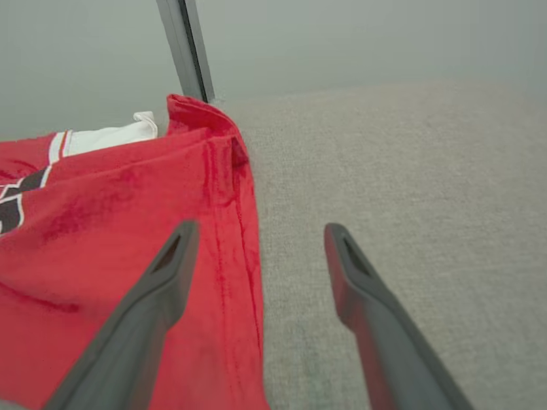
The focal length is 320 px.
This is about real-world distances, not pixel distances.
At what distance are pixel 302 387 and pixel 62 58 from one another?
2.419 feet

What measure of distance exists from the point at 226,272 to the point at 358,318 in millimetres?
114

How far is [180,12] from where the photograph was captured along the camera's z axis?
0.587m

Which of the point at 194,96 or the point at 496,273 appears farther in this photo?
the point at 194,96

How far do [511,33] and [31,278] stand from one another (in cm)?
81.0

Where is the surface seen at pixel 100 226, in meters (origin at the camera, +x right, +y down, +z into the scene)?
(-0.105, 0.013, 0.191)

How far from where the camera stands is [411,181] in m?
0.238

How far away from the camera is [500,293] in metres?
0.168

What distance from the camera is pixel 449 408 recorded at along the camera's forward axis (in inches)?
2.20

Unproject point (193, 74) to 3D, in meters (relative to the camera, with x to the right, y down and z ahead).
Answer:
(-0.164, -0.267, 0.653)

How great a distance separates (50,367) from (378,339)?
0.528ft

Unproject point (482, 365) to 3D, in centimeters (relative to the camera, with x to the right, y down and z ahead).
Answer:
(9.6, 7.4, 14.4)

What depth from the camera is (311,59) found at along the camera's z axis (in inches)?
25.07

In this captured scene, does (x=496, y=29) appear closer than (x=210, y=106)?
No

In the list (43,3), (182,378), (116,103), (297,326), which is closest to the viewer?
(182,378)

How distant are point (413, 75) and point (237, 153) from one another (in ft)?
1.846

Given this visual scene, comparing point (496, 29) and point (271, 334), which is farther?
point (496, 29)

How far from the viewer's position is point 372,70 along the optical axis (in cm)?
65.3

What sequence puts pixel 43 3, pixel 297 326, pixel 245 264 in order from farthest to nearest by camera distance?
pixel 43 3 → pixel 245 264 → pixel 297 326

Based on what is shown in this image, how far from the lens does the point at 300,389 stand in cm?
14.2

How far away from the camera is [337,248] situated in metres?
0.094

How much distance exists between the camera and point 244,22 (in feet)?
1.945

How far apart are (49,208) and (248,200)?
12.4 cm
